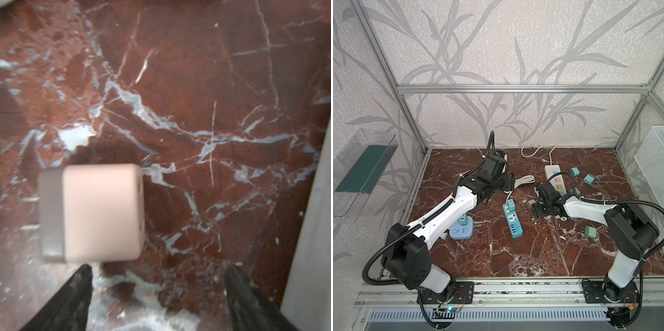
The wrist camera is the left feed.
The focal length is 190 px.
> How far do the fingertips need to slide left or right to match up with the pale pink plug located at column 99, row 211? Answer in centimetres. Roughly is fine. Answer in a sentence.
Compared with the fingertips, the pale pink plug located at column 99, row 211 sits off to the side by 2 centimetres to the left.
